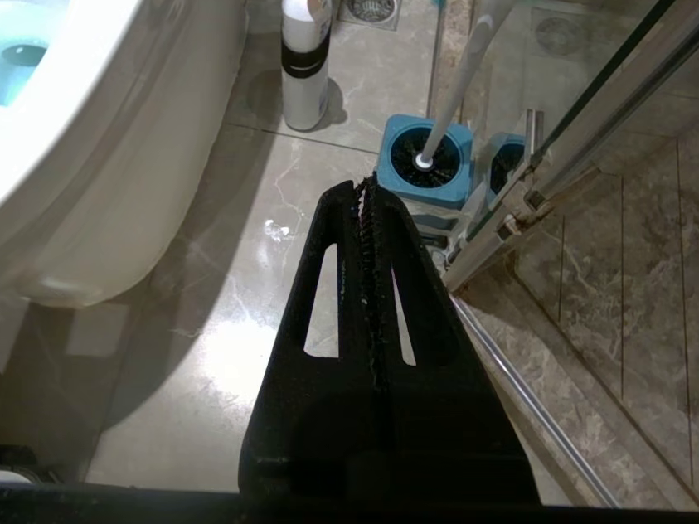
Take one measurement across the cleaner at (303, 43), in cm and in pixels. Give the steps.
Actual span ≈ 5.7 cm
Edges: (282, 43), (328, 44)
Apparent span = √((328 - 282)² + (44 - 43)²) = 46 px
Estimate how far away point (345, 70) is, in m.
0.860
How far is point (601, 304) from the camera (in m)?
0.684
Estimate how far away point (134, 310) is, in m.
0.708
